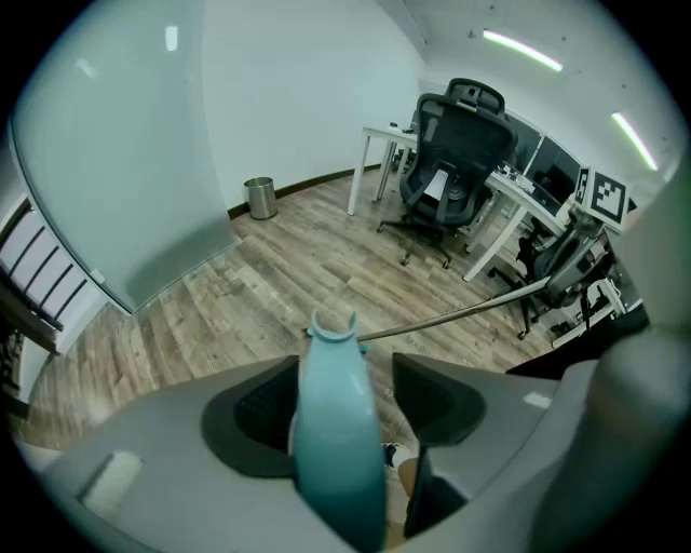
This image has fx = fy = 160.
the spot at pixel (278, 202) to the spot at pixel (248, 137) dist (inches): 25.0
farther of the spot at pixel (268, 329) and the spot at pixel (248, 137): spot at pixel (248, 137)
range to the spot at pixel (323, 260) (inches): 40.2
dist the spot at pixel (398, 340) to the spot at pixel (392, 175) (inches): 109.9
camera-to-spot at pixel (398, 340) distance (inches): 29.6
d(the spot at pixel (288, 210), the spot at pixel (323, 260)) (inches): 28.0
the spot at pixel (288, 210) camera range (inches): 53.6
